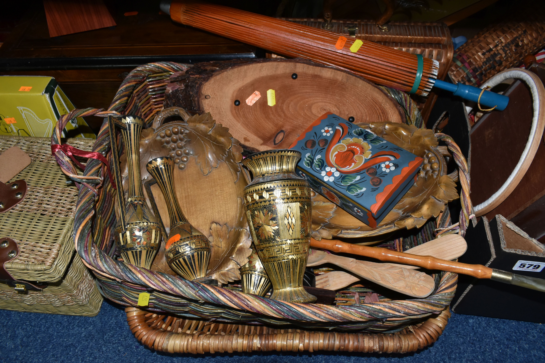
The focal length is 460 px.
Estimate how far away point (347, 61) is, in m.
0.792
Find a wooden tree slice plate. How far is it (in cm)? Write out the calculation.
Pixel: (287, 93)
Edge pixels: (166, 93), (398, 105)
Span in the image = √((398 - 166)² + (105 - 93)²) = 232 px
Physical span ≈ 40.4 cm
Depth = focal length × physical span / span in the image = 460 × 40.4 / 232 = 80.1 cm
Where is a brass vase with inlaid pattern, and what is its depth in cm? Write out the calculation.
Pixel: (136, 206)
Edge pixels: (129, 116), (139, 266)
Span in the image = √((139 - 129)² + (266 - 116)²) = 150 px
Physical span ≈ 21.0 cm
Depth = focal length × physical span / span in the image = 460 × 21.0 / 150 = 64.4 cm
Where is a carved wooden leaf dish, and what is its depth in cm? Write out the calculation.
Pixel: (201, 187)
Edge pixels: (174, 107), (234, 280)
Span in the image = √((234 - 174)² + (280 - 107)²) = 183 px
Physical span ≈ 29.3 cm
Depth = focal length × physical span / span in the image = 460 × 29.3 / 183 = 73.7 cm
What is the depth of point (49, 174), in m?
0.755
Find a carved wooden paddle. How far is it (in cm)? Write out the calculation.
Pixel: (425, 248)
Edge pixels: (316, 285), (465, 242)
Span in the image = √((465 - 316)² + (285 - 242)²) = 155 px
Physical span ≈ 22.4 cm
Depth = focal length × physical span / span in the image = 460 × 22.4 / 155 = 66.5 cm
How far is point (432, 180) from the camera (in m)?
0.701
